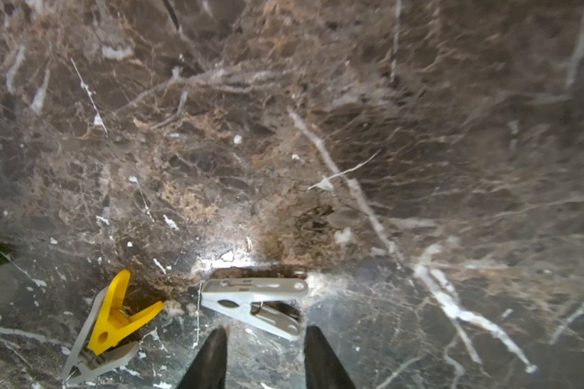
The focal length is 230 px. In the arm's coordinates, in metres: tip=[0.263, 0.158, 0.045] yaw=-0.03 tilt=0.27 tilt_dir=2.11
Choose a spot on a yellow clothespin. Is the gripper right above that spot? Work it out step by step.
Yellow clothespin: at (116, 325)
Going straight down, the gripper lands at: (274, 296)
Gap right in the image ≈ -0.094 m
Gap up in the image ≈ -0.025 m
Image right, in the arm's axes = (cos(yaw), sin(yaw)) = (cos(-0.03), sin(-0.03)) = (1.000, -0.030)
Image up, in the arm's axes = (-sin(yaw), cos(yaw)) = (0.030, 1.000)
Move = gap right * image right + gap up * image up = -0.094 * (1.000, -0.030) + (-0.025) * (0.030, 1.000) = (-0.095, -0.022) m
New position = tip + move = (0.263, 0.158) + (-0.095, -0.022) = (0.168, 0.136) m
Length of the move = sqrt((-0.095)^2 + (-0.022)^2) = 0.098 m
Lined up (within 0.02 m)? 0.098 >= 0.02, so no
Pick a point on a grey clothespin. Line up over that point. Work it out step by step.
Grey clothespin: at (229, 296)
Going straight down, the gripper lands at: (274, 296)
Gap right in the image ≈ -0.023 m
Gap up in the image ≈ 0.001 m
Image right, in the arm's axes = (cos(yaw), sin(yaw)) = (cos(-0.03), sin(-0.03)) = (1.000, -0.030)
Image up, in the arm's axes = (-sin(yaw), cos(yaw)) = (0.030, 1.000)
Move = gap right * image right + gap up * image up = -0.023 * (1.000, -0.030) + 0.001 * (0.030, 1.000) = (-0.023, 0.002) m
New position = tip + move = (0.263, 0.158) + (-0.023, 0.002) = (0.240, 0.160) m
Length of the move = sqrt((-0.023)^2 + 0.002^2) = 0.023 m
Lined up before moving (within 0.02 m)? 0.023 >= 0.02, so no
